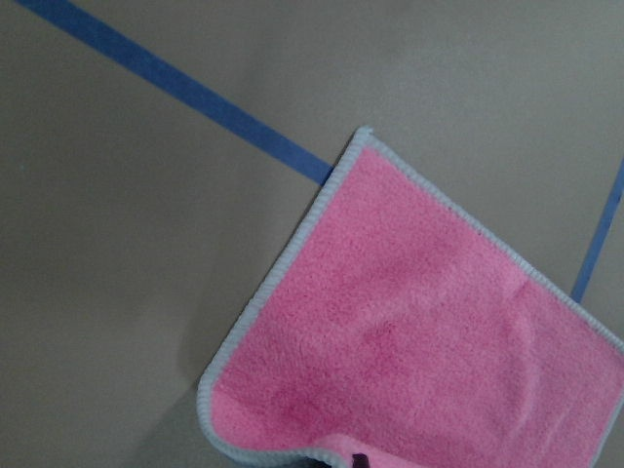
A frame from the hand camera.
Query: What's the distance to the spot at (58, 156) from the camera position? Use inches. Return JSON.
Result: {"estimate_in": 6.7}
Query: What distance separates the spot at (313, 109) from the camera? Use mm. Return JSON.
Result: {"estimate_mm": 204}
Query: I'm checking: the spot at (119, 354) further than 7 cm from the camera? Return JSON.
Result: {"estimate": true}
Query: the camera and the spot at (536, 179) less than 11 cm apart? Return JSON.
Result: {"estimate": false}
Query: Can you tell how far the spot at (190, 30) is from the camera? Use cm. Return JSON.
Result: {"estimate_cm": 18.2}
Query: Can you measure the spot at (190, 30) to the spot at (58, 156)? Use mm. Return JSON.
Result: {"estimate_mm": 71}
